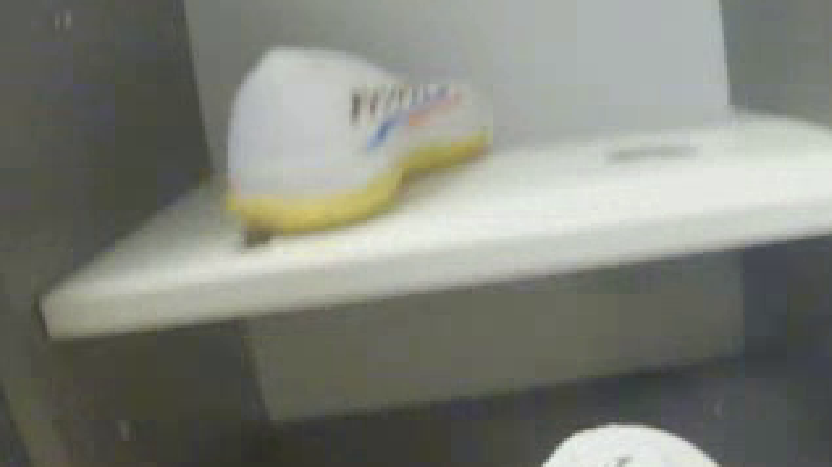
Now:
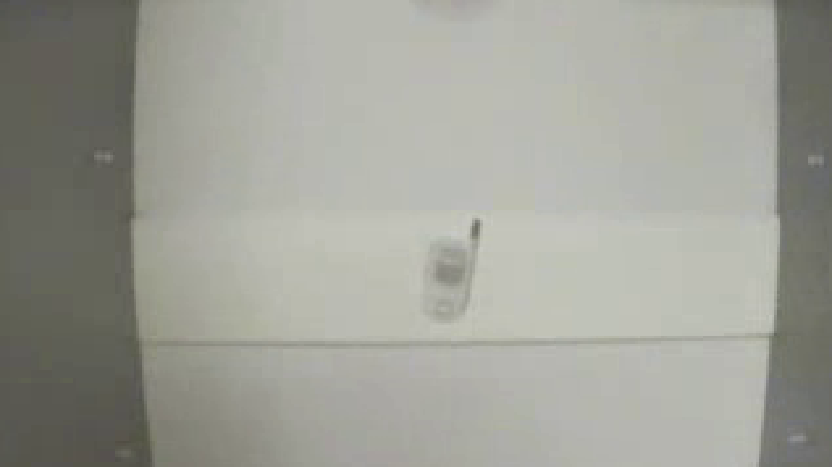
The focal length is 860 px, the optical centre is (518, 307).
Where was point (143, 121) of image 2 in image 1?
out of view
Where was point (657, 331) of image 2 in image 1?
out of view
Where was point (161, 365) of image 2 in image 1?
out of view
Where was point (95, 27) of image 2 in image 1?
out of view
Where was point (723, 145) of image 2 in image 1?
out of view
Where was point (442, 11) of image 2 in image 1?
out of view
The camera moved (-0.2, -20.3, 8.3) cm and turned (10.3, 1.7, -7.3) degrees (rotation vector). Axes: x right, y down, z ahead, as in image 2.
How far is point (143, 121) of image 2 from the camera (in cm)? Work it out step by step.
In image 1: out of view, so can't triangulate
Depth by eye: about 39.8 cm
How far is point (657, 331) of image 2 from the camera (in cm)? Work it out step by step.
In image 1: out of view, so can't triangulate
Depth by eye: about 44.5 cm
